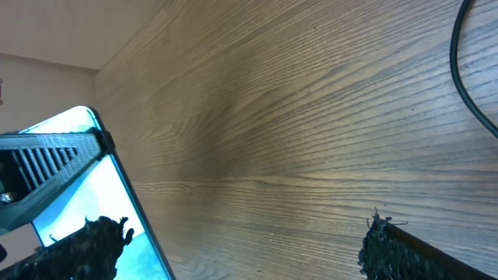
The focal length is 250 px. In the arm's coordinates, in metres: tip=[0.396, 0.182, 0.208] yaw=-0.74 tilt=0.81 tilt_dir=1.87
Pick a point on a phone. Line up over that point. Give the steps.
Phone: at (99, 195)
Going straight down, the gripper lands at: (390, 165)
Offset right in the picture ~ -0.135 m
Offset up in the picture ~ -0.011 m
Picture right, in the arm's axes = (cos(yaw), sin(yaw)) = (cos(-0.74), sin(-0.74)) = (0.738, -0.674)
Picture up, in the arm's axes = (-sin(yaw), cos(yaw)) = (0.674, 0.738)
Move = offset right * picture right + offset up * picture up = -0.135 * (0.738, -0.674) + (-0.011) * (0.674, 0.738) = (-0.107, 0.083) m
Goal = tip + move = (0.396, 0.182) + (-0.107, 0.083) = (0.289, 0.265) m
Length of the move = sqrt((-0.107)**2 + 0.083**2) = 0.135 m
Already lined up (within 0.02 m)? 0.135 >= 0.02, so no
